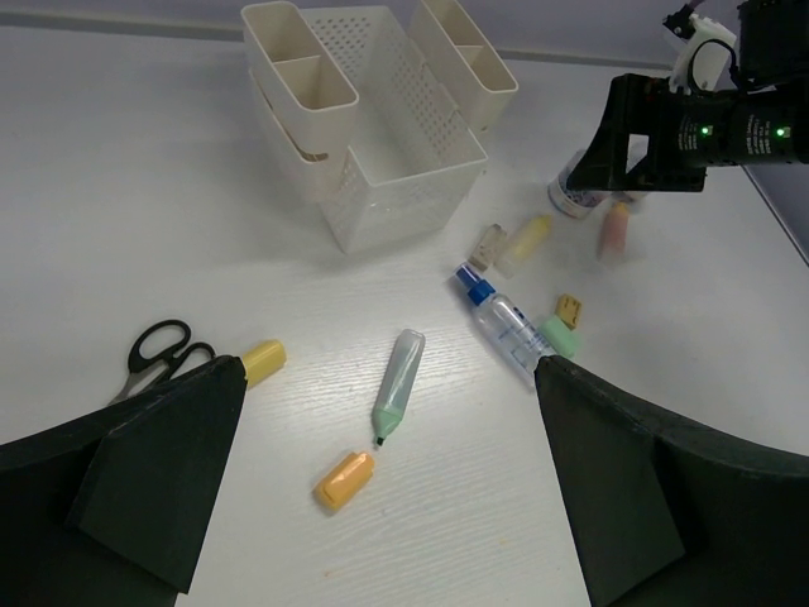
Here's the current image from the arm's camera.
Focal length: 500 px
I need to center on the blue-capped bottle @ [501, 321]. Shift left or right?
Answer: Right.
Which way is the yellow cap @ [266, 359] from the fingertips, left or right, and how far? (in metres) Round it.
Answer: 0.10 metres left.
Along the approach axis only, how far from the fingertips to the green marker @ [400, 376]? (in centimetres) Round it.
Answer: Roughly 13 centimetres.
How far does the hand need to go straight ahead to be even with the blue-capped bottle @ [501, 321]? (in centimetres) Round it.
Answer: Roughly 20 centimetres.
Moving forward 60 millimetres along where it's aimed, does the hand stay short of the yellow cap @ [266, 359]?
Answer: Yep.
